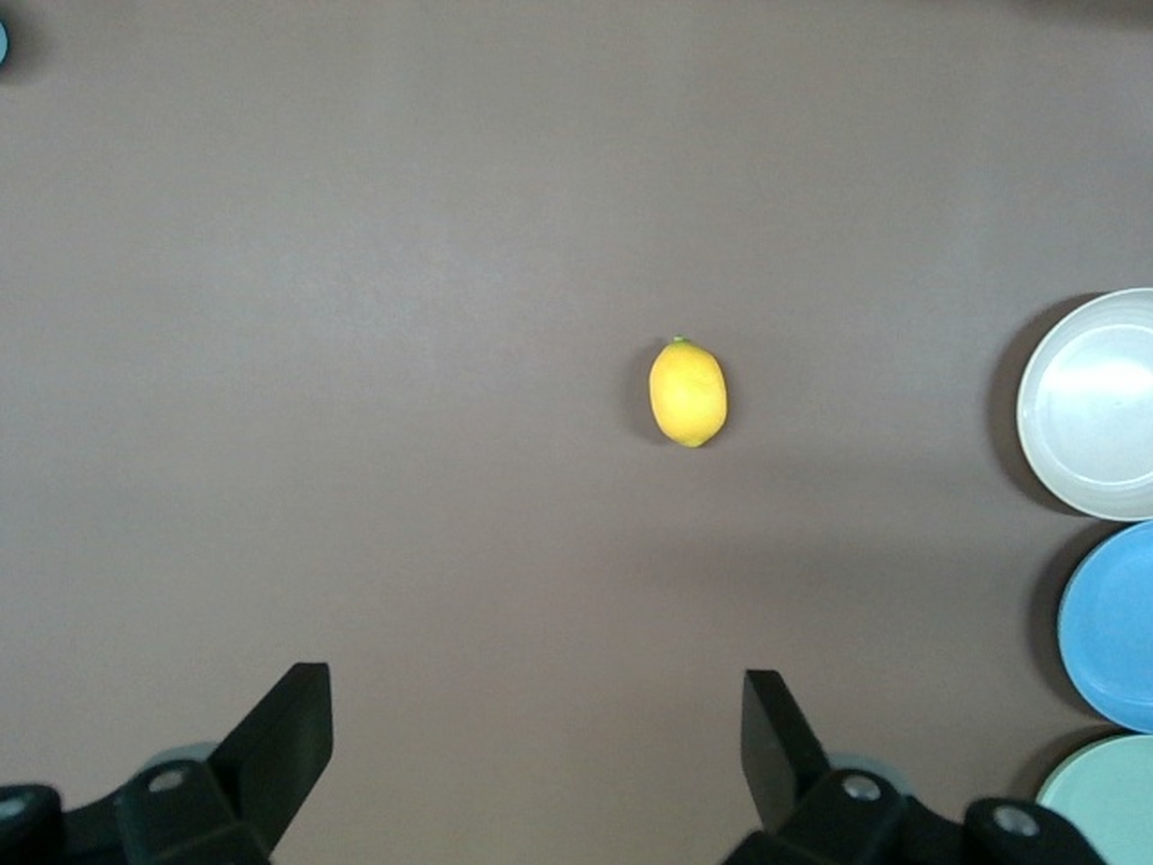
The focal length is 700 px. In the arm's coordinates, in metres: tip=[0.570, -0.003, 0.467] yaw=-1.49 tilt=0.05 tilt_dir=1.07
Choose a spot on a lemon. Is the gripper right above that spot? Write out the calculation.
Lemon: at (687, 379)
Going straight down, the gripper lands at: (591, 476)
Offset right in the image ≈ 0.080 m
Offset up in the image ≈ 0.085 m
Image right, in the arm's axes = (cos(yaw), sin(yaw)) = (cos(-1.49), sin(-1.49)) = (0.081, -0.997)
Image up, in the arm's axes = (-sin(yaw), cos(yaw)) = (0.997, 0.081)
Move = offset right · image right + offset up · image up = 0.080 · (0.081, -0.997) + 0.085 · (0.997, 0.081) = (0.091, -0.073) m
Target = tip + move = (0.570, -0.003) + (0.091, -0.073) = (0.661, -0.076) m
Distance to move = √(0.091² + (-0.073)²) = 0.117 m
Lined up (within 0.02 m)? 0.117 ≥ 0.02, so no
